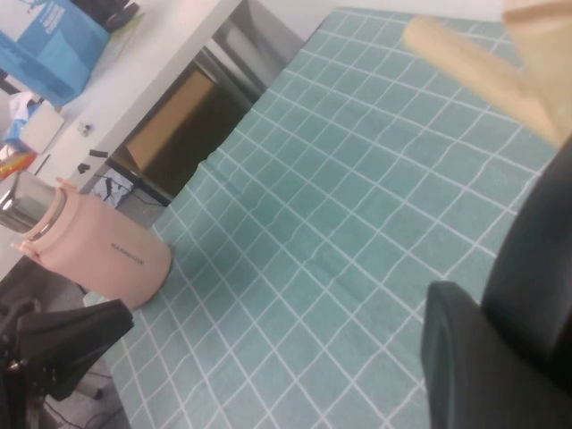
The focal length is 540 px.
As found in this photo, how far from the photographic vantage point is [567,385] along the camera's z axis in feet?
0.261

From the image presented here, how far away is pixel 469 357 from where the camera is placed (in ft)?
0.281

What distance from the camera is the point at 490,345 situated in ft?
0.290

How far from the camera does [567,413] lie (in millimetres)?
70

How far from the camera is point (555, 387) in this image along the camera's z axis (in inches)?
3.08

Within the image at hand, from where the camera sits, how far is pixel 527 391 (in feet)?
0.250
